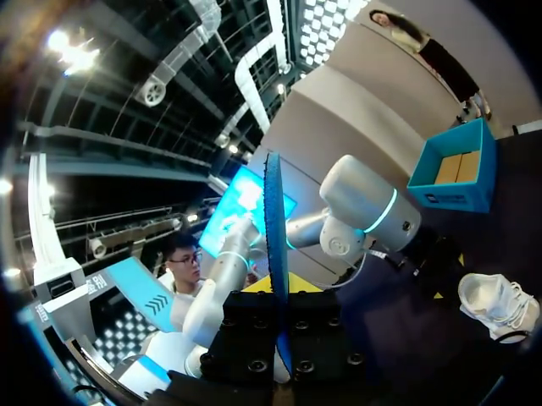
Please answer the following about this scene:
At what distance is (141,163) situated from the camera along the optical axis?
16.364 feet

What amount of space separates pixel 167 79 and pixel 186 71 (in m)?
0.752

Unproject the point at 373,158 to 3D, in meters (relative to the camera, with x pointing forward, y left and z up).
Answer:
(1.551, -0.887, 0.488)

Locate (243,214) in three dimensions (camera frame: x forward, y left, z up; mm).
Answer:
(1727, 387, -62)

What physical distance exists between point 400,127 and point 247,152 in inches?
339.69

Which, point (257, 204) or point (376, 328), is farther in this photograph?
point (257, 204)

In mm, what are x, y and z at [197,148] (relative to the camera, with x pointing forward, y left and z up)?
(7602, 4118, 2893)

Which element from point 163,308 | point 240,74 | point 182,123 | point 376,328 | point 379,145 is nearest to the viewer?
point 376,328

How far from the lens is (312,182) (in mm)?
1893

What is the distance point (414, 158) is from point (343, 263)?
1507mm

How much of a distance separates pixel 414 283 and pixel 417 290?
0.036m

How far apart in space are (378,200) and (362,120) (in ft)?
5.371

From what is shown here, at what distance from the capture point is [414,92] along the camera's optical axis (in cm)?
134.1

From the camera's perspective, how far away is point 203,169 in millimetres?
8285

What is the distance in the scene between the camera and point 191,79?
4.567 meters

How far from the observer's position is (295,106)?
1558 millimetres

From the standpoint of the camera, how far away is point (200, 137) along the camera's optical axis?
733.1 centimetres

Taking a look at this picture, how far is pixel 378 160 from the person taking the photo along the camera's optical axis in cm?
153.3

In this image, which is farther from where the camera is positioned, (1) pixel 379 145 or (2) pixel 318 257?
(2) pixel 318 257

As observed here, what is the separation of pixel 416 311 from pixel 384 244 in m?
0.349

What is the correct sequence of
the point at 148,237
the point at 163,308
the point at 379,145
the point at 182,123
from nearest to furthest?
1. the point at 379,145
2. the point at 163,308
3. the point at 182,123
4. the point at 148,237

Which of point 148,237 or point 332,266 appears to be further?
point 148,237

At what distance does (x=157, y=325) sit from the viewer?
4.776 feet
